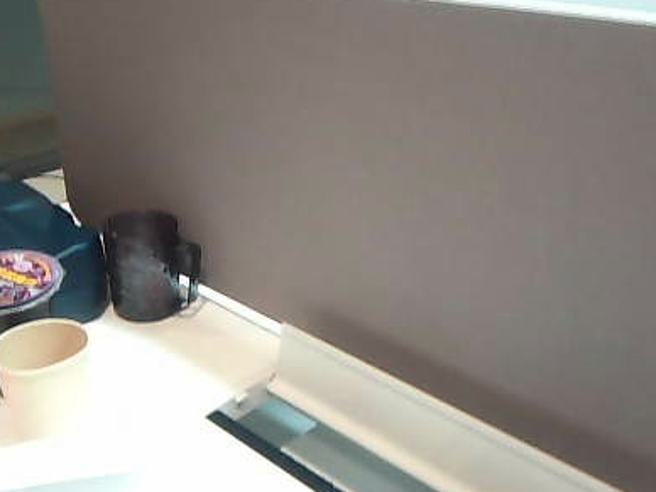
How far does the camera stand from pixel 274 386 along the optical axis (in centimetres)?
69.3

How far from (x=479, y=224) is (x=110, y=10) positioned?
0.445 meters

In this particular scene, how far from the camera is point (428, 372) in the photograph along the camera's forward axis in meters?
0.635

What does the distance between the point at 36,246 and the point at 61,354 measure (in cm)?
18.1

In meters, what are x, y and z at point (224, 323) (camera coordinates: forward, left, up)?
(0.789, 0.108, -0.081)

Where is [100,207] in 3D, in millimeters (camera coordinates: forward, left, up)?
(911, 274, 47)

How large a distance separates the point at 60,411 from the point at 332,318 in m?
0.249

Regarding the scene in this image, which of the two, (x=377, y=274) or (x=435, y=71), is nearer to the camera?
(x=435, y=71)

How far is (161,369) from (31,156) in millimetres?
2770

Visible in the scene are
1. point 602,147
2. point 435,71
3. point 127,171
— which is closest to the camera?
point 602,147

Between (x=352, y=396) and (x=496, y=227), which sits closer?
(x=496, y=227)

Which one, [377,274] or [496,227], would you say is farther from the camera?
[377,274]

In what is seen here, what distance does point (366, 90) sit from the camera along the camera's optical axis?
58.2 centimetres

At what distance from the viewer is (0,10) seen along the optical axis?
2928 millimetres

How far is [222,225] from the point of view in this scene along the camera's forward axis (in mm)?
756

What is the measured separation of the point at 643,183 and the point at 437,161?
5.58 inches

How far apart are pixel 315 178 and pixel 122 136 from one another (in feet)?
0.926

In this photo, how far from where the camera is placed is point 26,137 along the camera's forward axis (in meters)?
3.162

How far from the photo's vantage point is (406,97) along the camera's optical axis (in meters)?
0.559

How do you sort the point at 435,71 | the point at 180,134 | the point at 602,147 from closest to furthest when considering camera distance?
1. the point at 602,147
2. the point at 435,71
3. the point at 180,134

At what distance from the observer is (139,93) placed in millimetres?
779

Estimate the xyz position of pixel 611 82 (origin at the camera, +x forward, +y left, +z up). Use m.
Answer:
(0.462, -0.161, 0.094)

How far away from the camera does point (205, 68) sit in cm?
69.6
